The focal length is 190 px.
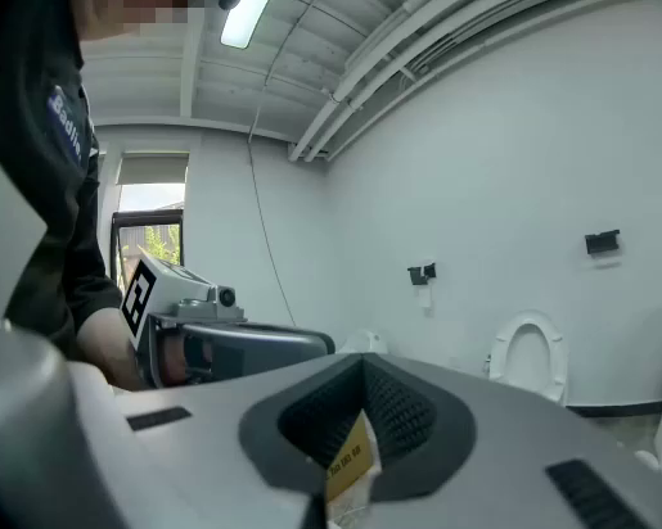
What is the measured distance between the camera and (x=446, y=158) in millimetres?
1093

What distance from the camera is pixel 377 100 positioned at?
1499 mm

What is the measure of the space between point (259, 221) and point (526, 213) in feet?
6.95

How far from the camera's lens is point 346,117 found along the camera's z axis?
1.51 meters

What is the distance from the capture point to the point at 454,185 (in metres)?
1.08

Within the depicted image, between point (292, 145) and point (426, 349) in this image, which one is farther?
point (292, 145)

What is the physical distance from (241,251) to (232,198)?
53.0cm

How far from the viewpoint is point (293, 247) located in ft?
6.54

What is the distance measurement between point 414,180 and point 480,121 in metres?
0.64

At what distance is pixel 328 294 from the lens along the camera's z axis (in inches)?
81.94

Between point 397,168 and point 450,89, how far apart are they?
765mm

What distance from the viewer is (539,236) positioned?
27.10 inches

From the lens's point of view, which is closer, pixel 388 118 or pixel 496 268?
pixel 496 268

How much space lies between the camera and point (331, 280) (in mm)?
2130

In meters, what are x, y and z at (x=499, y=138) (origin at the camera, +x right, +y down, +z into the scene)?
(0.995, -0.774, 0.773)

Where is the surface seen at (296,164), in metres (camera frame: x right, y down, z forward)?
(-0.435, -1.176, 2.155)

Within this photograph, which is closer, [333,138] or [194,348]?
[194,348]

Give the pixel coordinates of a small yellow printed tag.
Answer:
(347, 457)
